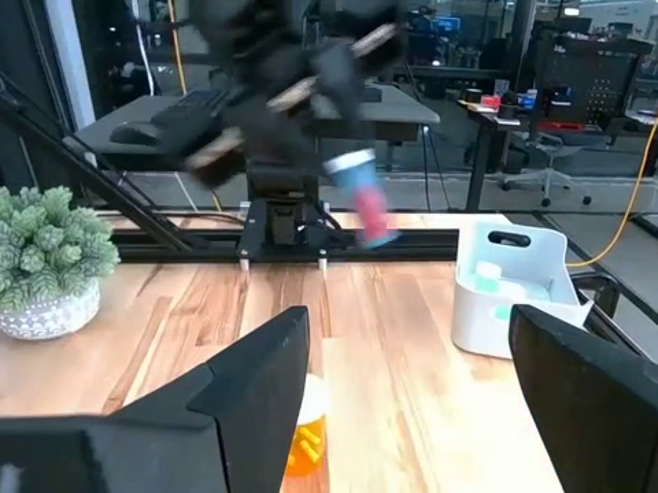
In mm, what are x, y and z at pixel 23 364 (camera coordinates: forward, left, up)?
(450, 288, -113)

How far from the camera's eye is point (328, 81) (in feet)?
0.994

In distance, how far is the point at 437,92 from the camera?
330.4 centimetres

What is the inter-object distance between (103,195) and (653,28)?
405.8cm

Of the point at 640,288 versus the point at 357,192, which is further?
the point at 640,288

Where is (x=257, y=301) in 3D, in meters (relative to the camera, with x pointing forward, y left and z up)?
(0.554, 0.086, -0.068)

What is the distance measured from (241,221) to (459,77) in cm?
301.0

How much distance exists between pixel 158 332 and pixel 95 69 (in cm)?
341.6

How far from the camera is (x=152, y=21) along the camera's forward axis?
3.296 metres

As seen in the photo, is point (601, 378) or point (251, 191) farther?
point (251, 191)

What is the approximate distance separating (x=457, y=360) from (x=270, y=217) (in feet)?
1.060

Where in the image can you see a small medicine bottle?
[368,206]

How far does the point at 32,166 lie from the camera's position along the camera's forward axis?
576 mm

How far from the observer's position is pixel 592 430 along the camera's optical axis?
0.069 m

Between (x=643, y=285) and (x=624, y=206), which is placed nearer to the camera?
(x=643, y=285)

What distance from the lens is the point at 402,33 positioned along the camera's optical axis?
0.314m

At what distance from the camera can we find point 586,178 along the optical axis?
3.370 metres

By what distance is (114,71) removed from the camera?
3449mm
